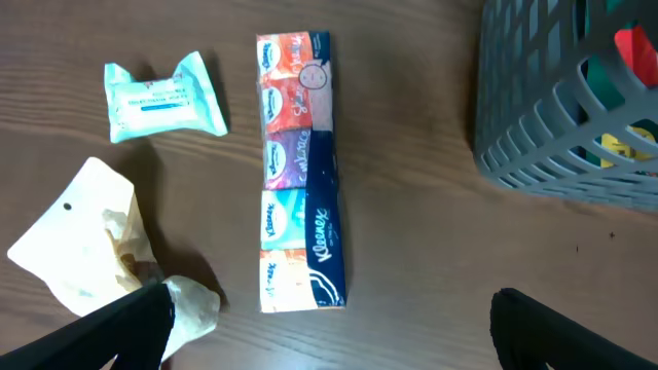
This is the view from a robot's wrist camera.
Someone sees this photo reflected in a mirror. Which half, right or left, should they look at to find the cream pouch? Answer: right
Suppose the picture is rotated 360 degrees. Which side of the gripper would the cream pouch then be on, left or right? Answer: left
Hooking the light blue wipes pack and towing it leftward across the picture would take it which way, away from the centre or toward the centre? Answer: away from the centre
